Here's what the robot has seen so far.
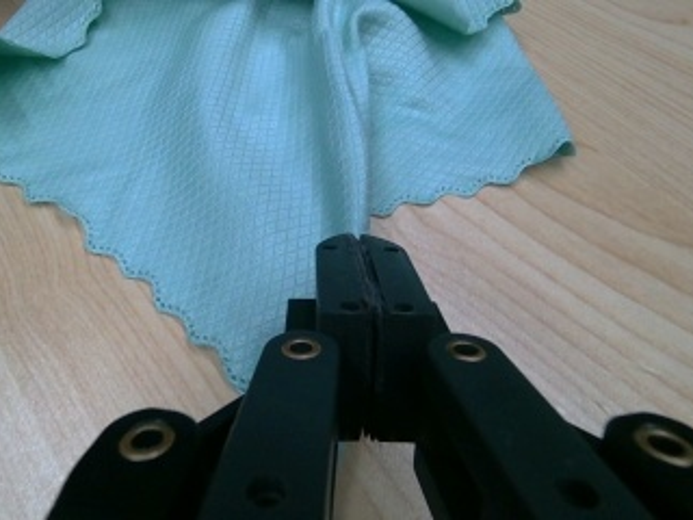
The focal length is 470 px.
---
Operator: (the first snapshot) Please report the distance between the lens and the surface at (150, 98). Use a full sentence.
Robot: The range from the camera to the surface at (150, 98) is 0.158 m.
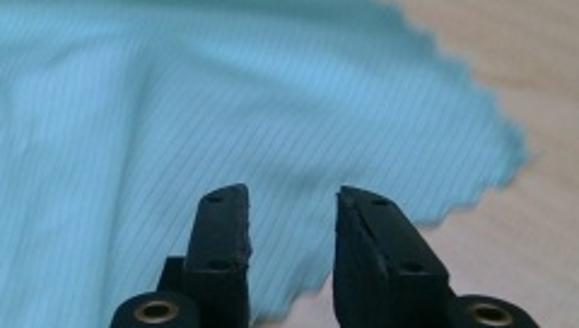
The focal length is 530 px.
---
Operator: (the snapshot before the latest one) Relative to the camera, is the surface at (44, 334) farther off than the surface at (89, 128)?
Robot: nope
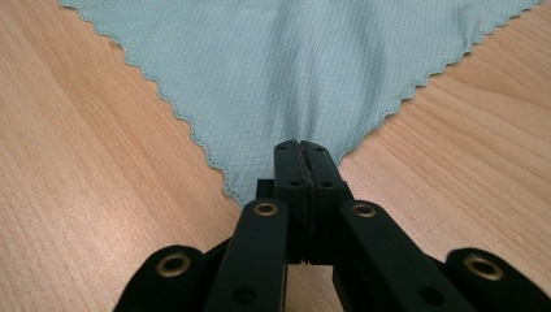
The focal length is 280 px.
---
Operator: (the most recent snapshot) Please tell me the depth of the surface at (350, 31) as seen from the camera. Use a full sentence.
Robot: In camera coordinates, the surface at (350, 31) has a depth of 0.156 m.
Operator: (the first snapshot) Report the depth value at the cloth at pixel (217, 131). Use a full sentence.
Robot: Seen from the camera, the cloth at pixel (217, 131) lies at a depth of 0.145 m.
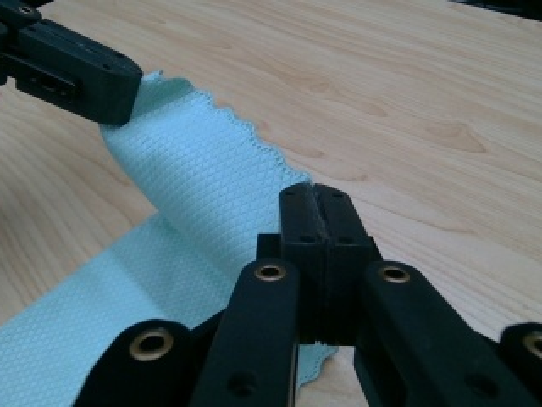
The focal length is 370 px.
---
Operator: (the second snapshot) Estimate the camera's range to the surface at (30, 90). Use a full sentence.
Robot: Judging by eye, the surface at (30, 90) is 0.184 m from the camera.
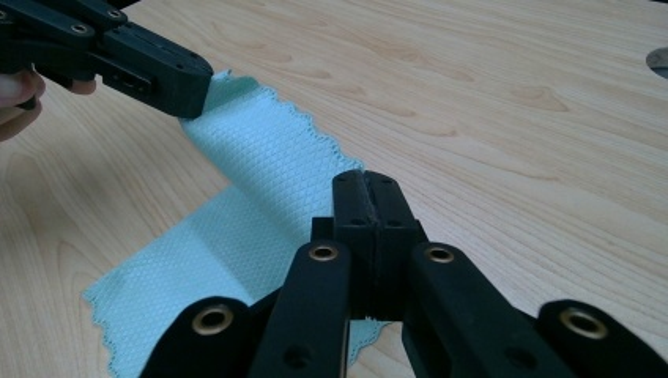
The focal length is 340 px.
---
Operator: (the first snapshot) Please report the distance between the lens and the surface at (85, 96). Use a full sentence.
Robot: The surface at (85, 96) has a depth from the camera of 0.156 m.
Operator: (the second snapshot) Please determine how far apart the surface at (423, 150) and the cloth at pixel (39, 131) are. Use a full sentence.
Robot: The estimated distance from the cloth at pixel (39, 131) to the surface at (423, 150) is 0.127 m.
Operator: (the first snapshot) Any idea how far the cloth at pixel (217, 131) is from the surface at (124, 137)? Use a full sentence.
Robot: The cloth at pixel (217, 131) and the surface at (124, 137) sit about 0.032 m from each other.
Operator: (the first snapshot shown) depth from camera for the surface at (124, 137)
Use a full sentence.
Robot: In camera coordinates, the surface at (124, 137) has a depth of 0.148 m.
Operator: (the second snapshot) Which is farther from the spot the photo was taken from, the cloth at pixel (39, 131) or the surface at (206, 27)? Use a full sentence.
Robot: As for the cloth at pixel (39, 131) and the surface at (206, 27), the farther away is the surface at (206, 27).
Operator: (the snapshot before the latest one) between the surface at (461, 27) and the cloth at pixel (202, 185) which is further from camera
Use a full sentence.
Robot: Between the cloth at pixel (202, 185) and the surface at (461, 27), the one that lies farther from the camera is the surface at (461, 27).
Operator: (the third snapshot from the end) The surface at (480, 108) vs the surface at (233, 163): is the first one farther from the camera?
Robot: yep
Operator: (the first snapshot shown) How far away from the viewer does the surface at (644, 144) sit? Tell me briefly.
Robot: The camera depth at the surface at (644, 144) is 0.164 m.
